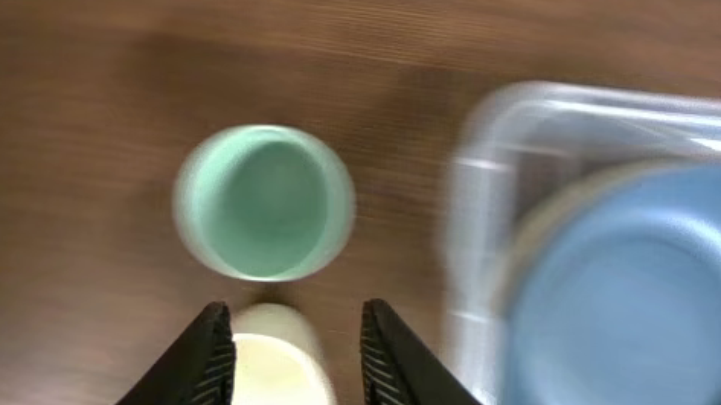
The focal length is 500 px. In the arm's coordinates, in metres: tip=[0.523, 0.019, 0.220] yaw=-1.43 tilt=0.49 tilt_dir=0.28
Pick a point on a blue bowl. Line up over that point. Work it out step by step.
Blue bowl: pixel (647, 312)
Where the gripper would land: (325, 217)
Gap right in the image ~ 0.185 m
Gap up in the image ~ -0.050 m
Image right, in the arm's axes = (cos(yaw), sin(yaw)) = (cos(-1.43), sin(-1.43)) = (0.140, -0.990)
Image up, in the arm's axes = (-sin(yaw), cos(yaw)) = (0.990, 0.140)
Move = gap right * image right + gap up * image up = 0.185 * (0.140, -0.990) + (-0.050) * (0.990, 0.140) = (-0.024, -0.190) m
Target = tip + move = (0.523, 0.019) + (-0.024, -0.190) = (0.499, -0.171) m
Distance to move = sqrt((-0.024)**2 + (-0.190)**2) = 0.192 m
Lined up before moving (within 0.02 m)? 0.192 >= 0.02, so no
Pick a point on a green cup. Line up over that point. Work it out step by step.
Green cup: pixel (264, 194)
Where the gripper would land: (325, 217)
Gap right in the image ~ -0.039 m
Gap up in the image ~ 0.015 m
Image right, in the arm's axes = (cos(yaw), sin(yaw)) = (cos(-1.43), sin(-1.43)) = (0.140, -0.990)
Image up, in the arm's axes = (-sin(yaw), cos(yaw)) = (0.990, 0.140)
Move = gap right * image right + gap up * image up = -0.039 * (0.140, -0.990) + 0.015 * (0.990, 0.140) = (0.009, 0.041) m
Target = tip + move = (0.523, 0.019) + (0.009, 0.041) = (0.532, 0.060) m
Distance to move = sqrt(0.009**2 + 0.041**2) = 0.042 m
Lined up before moving (within 0.02 m)? 0.042 >= 0.02, so no
